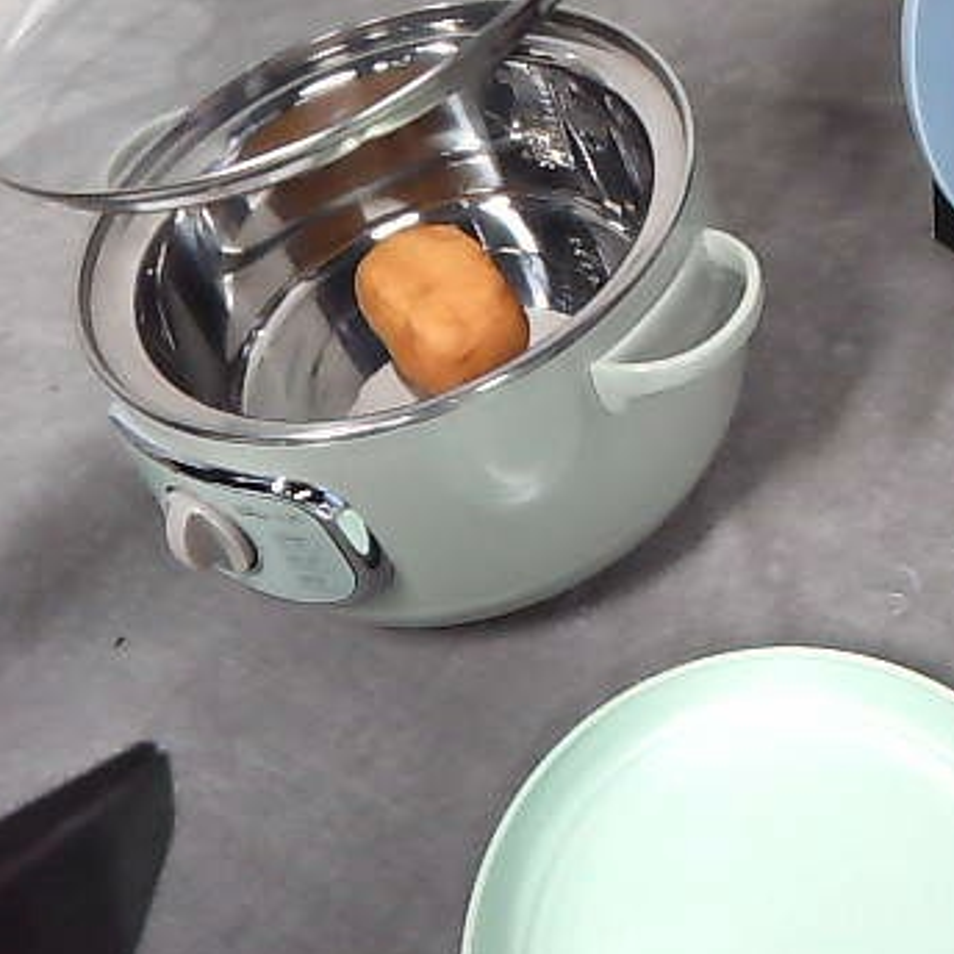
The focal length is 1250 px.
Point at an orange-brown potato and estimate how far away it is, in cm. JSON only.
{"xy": [439, 303], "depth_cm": 47.7}
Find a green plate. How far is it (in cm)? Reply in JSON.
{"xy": [777, 913], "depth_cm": 40.2}
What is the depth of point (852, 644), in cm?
46.3
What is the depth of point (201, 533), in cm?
43.8
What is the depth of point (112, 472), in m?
0.60
